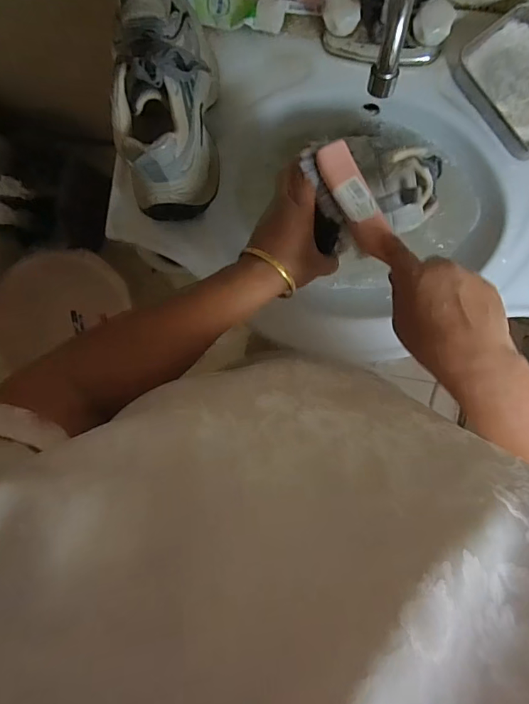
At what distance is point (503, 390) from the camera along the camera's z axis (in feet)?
0.949

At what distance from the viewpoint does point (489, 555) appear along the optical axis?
0.168 meters

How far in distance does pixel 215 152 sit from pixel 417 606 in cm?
51.6

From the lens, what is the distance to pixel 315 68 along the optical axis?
0.535 m

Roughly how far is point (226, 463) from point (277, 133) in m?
0.489

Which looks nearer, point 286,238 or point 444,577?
point 444,577

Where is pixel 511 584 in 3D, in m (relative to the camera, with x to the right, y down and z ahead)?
(0.091, 0.085, 0.167)

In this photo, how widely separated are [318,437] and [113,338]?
16.7 cm

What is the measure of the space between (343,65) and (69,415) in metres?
0.513

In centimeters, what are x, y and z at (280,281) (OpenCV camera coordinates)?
(1.5, -6.4, 40.6)

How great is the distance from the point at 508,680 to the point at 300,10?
634 mm

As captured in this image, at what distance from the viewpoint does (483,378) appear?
29.1 centimetres

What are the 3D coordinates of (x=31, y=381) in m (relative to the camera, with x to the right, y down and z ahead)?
(-0.147, 0.019, 0.287)

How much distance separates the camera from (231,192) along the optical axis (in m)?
0.567

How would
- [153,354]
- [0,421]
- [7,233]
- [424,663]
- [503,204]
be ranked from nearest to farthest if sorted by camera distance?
[424,663]
[0,421]
[153,354]
[503,204]
[7,233]

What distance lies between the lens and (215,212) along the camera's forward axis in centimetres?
55.8

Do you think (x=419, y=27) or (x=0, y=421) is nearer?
(x=0, y=421)

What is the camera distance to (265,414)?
0.231 m

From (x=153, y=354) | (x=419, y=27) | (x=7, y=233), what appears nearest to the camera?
(x=153, y=354)

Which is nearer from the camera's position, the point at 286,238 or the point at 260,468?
the point at 260,468

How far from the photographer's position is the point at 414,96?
1.768 ft

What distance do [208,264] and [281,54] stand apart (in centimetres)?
26.7

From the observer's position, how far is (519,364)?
29.6 cm
